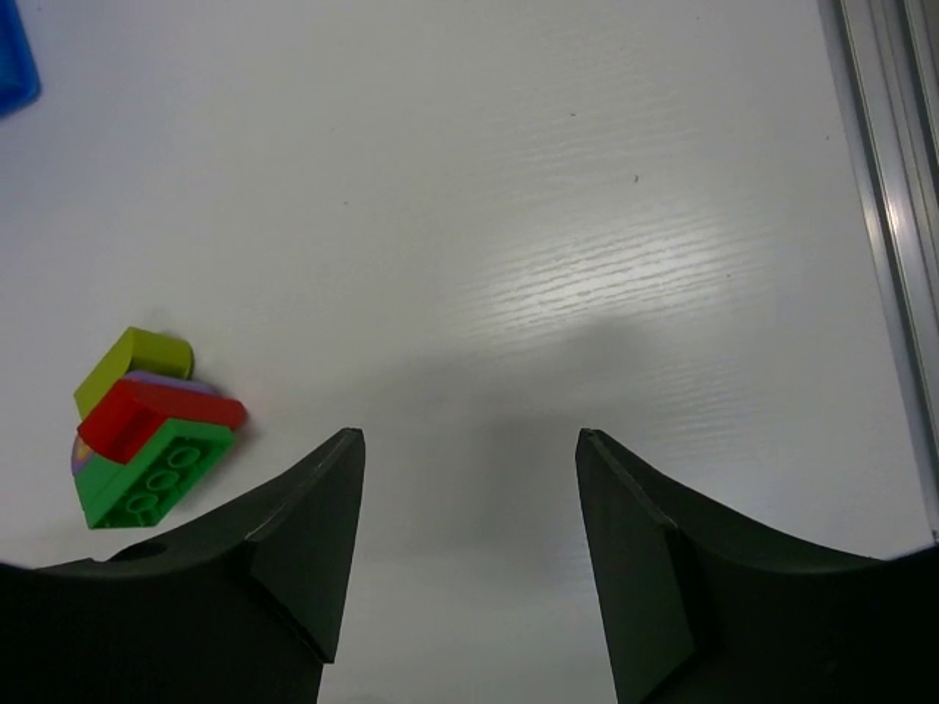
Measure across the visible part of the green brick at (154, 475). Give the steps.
Physical size ≈ 7.0 cm
Opposite edges: (85, 514), (232, 433)
Size in pixels = √((232 − 85)² + (514 − 433)²) = 168 px
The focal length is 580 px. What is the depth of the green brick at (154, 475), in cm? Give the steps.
Distance = focal length × physical size / size in pixels = 580 × 7.0 / 168 = 24.2 cm
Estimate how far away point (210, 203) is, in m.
0.285
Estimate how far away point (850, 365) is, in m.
0.231
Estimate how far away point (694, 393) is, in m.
0.244
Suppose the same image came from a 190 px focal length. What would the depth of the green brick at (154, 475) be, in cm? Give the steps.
Distance = focal length × physical size / size in pixels = 190 × 7.0 / 168 = 7.9 cm
